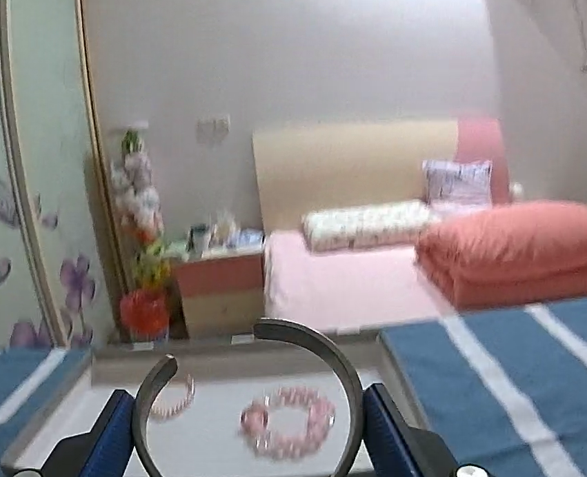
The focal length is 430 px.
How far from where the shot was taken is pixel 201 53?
7.141ft

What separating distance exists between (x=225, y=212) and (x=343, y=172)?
0.672m

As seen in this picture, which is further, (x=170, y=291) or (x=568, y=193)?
(x=568, y=193)

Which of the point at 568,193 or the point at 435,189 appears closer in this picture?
the point at 435,189

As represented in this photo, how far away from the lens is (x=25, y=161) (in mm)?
1424

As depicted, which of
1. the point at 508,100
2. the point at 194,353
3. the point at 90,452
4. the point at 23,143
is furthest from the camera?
the point at 508,100

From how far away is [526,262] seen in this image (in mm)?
1154

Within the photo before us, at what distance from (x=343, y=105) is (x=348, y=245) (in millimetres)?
854

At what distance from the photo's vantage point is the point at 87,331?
183.6cm

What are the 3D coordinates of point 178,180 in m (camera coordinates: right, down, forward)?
(-0.634, -0.333, 2.305)

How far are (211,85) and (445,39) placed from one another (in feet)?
4.576

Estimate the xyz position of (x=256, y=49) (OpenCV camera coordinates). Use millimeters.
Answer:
(-179, -1048, 2192)

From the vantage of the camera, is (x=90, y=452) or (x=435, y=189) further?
(x=435, y=189)

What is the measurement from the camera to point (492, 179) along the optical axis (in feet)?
7.509

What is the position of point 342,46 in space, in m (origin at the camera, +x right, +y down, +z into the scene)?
(0.291, -1.079, 2.213)

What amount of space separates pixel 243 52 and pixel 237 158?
60.2 cm

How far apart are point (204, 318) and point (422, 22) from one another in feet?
6.839

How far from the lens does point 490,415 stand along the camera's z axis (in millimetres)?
313

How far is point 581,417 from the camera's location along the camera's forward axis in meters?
0.282

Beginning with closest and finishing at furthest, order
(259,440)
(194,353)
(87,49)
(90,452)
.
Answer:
(90,452), (259,440), (194,353), (87,49)

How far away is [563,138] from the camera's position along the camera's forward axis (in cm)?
236.7

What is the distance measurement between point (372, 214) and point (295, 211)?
16.67 inches

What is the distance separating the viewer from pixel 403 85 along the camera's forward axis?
7.450 feet
